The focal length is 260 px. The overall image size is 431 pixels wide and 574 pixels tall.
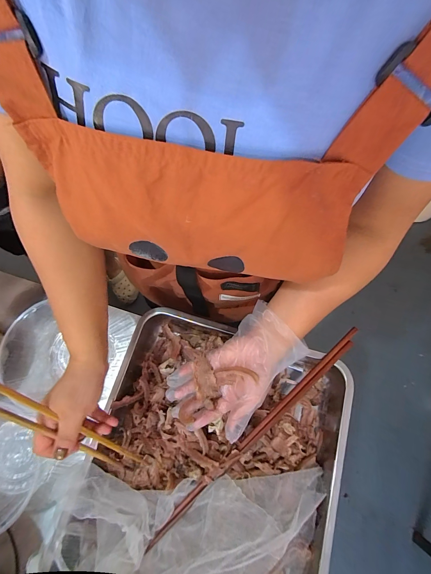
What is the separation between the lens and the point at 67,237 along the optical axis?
0.295 m

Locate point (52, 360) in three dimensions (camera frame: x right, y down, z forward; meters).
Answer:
(-0.283, 0.128, 0.460)

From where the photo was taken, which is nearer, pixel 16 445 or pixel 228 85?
pixel 228 85

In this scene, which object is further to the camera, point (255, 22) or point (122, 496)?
point (122, 496)

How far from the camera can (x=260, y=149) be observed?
161 millimetres

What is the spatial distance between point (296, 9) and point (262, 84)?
0.030m

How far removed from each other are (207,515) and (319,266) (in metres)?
0.342

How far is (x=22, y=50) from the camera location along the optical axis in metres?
0.142

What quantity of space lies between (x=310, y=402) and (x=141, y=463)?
0.906 ft

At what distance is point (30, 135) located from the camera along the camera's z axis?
0.174 meters

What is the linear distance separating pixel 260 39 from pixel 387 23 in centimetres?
5.6

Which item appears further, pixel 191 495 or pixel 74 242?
pixel 191 495

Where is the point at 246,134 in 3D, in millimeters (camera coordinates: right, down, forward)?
(19, -91, 157)

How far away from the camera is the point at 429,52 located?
0.391 ft

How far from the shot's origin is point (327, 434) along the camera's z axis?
1.336 ft

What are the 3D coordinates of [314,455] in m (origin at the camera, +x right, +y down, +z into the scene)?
(0.146, 0.248, 0.389)

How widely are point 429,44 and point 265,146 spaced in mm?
81

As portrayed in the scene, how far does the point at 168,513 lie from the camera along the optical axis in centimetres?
34.7

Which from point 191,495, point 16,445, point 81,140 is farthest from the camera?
point 16,445

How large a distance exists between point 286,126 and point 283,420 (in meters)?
0.381

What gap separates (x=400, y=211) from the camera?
0.255m

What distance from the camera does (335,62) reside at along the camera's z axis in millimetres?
129

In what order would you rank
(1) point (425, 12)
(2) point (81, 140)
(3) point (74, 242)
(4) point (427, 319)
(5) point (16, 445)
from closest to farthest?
(1) point (425, 12), (2) point (81, 140), (3) point (74, 242), (5) point (16, 445), (4) point (427, 319)
